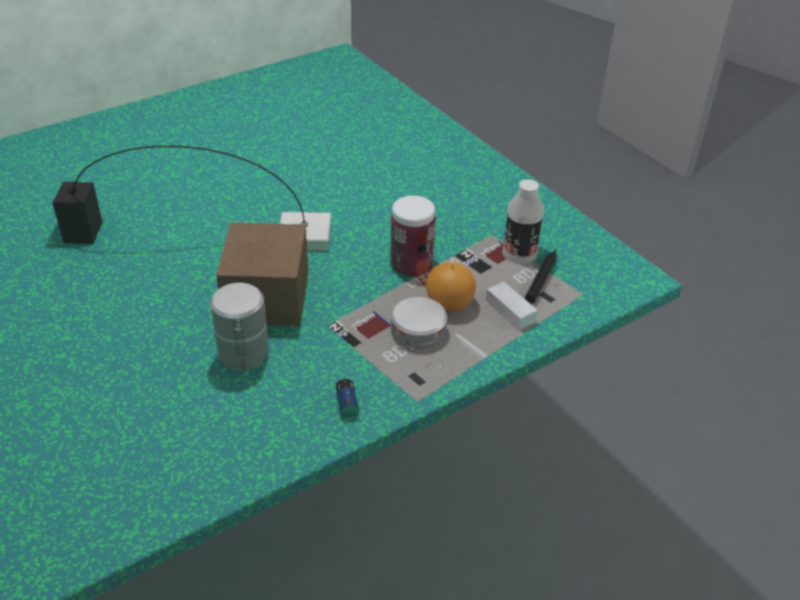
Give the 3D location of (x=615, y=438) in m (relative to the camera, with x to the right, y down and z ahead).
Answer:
(0.536, 0.344, 2.269)

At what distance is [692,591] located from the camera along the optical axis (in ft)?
6.408

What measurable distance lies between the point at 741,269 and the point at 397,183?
1.517 metres

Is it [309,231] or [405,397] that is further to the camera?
[309,231]

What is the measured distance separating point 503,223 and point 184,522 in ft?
2.540

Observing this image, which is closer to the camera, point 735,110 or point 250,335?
point 250,335

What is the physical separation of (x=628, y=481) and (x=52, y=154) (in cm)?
146.4

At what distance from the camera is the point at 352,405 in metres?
1.245

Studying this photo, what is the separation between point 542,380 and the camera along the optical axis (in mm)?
2414

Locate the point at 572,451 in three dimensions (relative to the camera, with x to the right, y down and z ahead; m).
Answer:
(0.423, 0.371, 2.235)

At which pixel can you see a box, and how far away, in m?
[268,266], 1.349 m

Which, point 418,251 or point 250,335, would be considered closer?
point 250,335

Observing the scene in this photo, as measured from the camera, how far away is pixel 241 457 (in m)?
1.203

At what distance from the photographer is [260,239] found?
139.8 cm

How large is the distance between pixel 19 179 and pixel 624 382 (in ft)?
5.094

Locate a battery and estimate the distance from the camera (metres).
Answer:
[347,397], 1.252 metres

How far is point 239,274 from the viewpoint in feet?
4.377

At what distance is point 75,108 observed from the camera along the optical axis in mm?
1836

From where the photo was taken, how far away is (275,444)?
4.006ft
